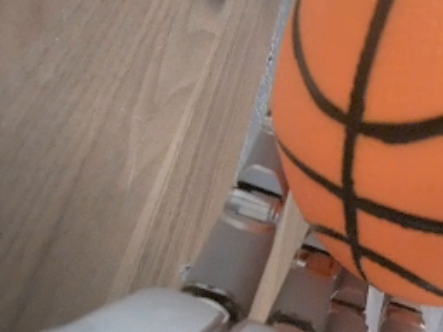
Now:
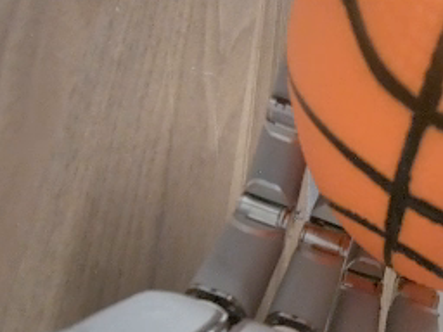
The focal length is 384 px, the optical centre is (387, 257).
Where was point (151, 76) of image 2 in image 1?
[76, 107]
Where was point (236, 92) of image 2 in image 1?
[161, 141]
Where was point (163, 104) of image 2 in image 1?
[82, 135]
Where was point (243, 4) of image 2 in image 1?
[186, 67]
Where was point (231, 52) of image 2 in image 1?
[164, 105]
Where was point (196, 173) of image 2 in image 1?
[100, 208]
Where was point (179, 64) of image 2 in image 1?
[108, 103]
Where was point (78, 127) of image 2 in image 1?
out of view
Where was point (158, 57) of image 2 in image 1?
[88, 92]
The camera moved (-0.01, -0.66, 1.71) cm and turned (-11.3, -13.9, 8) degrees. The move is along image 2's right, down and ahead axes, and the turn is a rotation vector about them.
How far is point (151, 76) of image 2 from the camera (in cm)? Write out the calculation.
Match in image 1: (76, 107)
Lens distortion: small, but non-square pixels can throw off triangulation
Depth ≈ 17.9 cm
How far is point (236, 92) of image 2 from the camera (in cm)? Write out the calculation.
Match in image 1: (161, 141)
Lens distortion: small, but non-square pixels can throw off triangulation
Depth ≈ 23.3 cm
